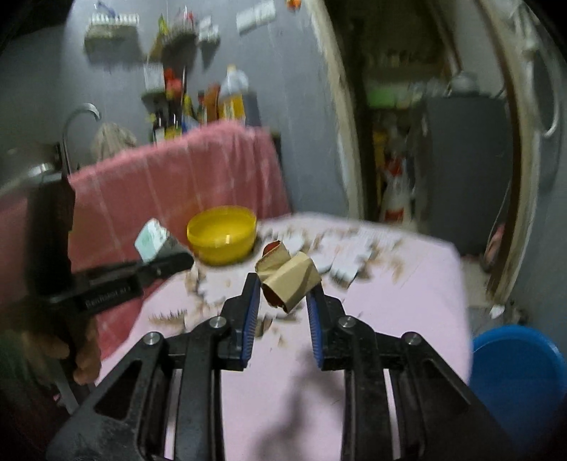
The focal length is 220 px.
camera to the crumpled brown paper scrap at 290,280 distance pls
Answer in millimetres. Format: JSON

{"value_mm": 108}

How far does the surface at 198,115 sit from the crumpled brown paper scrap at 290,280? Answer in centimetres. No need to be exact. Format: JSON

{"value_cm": 87}

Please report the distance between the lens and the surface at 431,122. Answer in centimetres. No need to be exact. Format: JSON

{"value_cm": 72}

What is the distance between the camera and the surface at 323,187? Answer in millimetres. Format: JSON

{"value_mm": 735}

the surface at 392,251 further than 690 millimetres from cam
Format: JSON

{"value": false}

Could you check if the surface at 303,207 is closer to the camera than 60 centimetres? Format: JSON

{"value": false}

